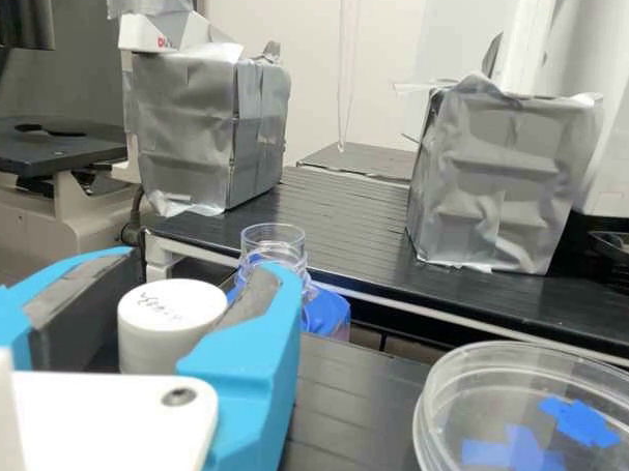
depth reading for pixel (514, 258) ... 29.7 cm.
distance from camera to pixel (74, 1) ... 113.4 cm.
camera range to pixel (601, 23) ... 29.0 cm.
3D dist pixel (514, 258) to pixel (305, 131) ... 100.4 cm.
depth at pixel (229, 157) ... 34.4 cm.
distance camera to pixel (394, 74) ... 111.6 cm.
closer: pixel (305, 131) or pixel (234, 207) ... Pixel (234, 207).
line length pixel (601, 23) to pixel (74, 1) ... 122.9 cm.
